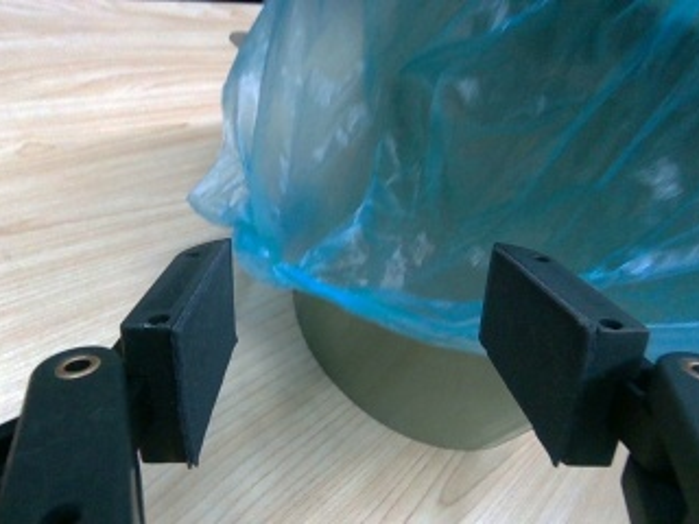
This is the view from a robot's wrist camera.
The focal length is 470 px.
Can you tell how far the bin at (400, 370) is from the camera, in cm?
Depth: 20.5 cm.

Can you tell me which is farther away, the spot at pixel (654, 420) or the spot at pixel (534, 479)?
The spot at pixel (534, 479) is the farther one.

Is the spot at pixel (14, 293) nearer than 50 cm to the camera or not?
yes

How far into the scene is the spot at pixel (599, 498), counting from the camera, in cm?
It's 25.2 cm away.

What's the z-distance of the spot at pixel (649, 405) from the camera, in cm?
Around 7.1 cm.

